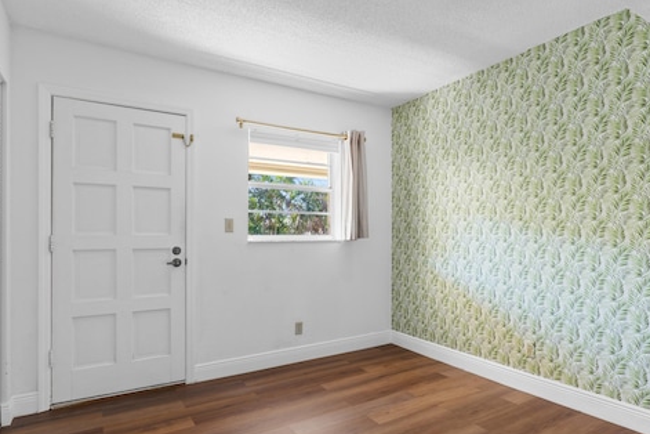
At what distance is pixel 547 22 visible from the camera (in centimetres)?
265

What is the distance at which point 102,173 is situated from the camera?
313cm

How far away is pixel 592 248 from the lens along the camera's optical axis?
2633 mm

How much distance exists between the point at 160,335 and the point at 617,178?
343cm

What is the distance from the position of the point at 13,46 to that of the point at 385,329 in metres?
3.86

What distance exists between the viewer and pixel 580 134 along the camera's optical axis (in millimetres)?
2722

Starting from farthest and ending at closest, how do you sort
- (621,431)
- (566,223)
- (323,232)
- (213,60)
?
(323,232) > (213,60) > (566,223) > (621,431)

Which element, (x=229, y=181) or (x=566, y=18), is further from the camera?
(x=229, y=181)

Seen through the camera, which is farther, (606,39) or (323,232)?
(323,232)

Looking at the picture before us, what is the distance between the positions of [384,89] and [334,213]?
1.29 metres

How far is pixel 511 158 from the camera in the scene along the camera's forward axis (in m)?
3.20

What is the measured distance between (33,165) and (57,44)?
2.78ft

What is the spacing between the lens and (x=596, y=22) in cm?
261

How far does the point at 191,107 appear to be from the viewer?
3.44m

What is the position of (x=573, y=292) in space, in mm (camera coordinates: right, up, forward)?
(1733, -524, 2740)

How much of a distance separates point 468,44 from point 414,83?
0.82m

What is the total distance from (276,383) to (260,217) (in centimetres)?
143

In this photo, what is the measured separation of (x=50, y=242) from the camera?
9.73 ft

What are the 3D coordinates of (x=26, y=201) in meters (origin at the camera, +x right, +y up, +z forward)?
(-1.97, 0.10, 2.91)

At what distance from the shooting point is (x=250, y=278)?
365 cm

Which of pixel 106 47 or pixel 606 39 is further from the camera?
pixel 106 47

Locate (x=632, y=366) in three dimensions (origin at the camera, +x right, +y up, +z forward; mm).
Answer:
(1914, -931, 2405)

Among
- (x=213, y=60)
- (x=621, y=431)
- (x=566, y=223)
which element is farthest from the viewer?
(x=213, y=60)
